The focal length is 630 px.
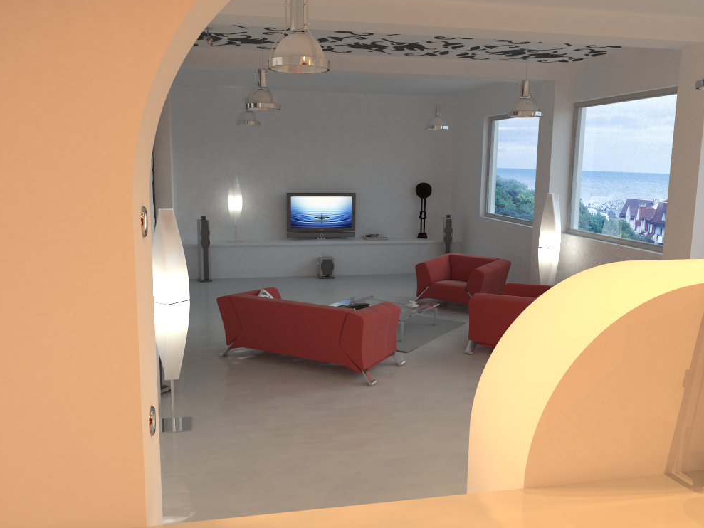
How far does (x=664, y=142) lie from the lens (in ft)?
23.1

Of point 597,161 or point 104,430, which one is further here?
point 597,161

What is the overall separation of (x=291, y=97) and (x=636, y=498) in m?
10.9

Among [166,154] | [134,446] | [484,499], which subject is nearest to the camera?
[134,446]

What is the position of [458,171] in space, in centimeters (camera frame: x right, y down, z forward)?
(214, -186, 1266)

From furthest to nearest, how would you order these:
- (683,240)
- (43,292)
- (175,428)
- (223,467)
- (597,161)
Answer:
(597,161)
(683,240)
(175,428)
(223,467)
(43,292)

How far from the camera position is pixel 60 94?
1.76m

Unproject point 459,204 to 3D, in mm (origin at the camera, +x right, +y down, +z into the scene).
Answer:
(2153, -1191, 12661)

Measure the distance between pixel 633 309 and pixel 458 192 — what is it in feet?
34.8

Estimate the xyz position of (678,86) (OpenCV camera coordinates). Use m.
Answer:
(3.27, -1.78, 6.36)

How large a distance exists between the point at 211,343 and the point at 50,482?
5690mm

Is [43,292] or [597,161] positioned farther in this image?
[597,161]

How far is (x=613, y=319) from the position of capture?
2.26 m

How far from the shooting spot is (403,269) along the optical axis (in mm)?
12504

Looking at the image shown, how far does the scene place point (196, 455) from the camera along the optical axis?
467 cm

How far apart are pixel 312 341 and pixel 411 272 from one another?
639 cm

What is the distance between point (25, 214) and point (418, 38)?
5.88 meters

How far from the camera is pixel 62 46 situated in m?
1.74

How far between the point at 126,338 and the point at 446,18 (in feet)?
14.5

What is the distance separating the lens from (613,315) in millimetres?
2278

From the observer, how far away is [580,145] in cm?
866

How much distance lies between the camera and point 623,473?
7.73 feet

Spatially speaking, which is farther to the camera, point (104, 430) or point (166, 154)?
point (166, 154)
